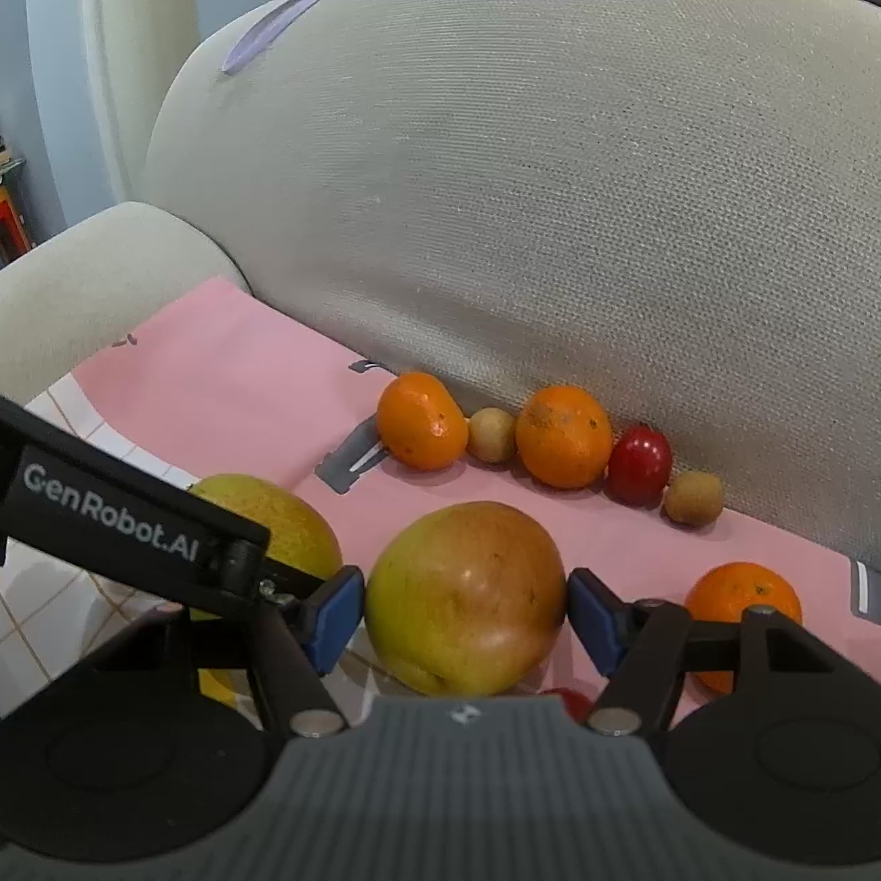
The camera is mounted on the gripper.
- measured depth of the beige sofa backrest (centimeters): 18
- the red fruit at 642,460 distance to camera (centimeters): 22
- direct distance the beige sofa backrest at 743,221–the red fruit at 642,460 (centimeters): 12
- the red fruit at 642,460_width (centimeters): 3
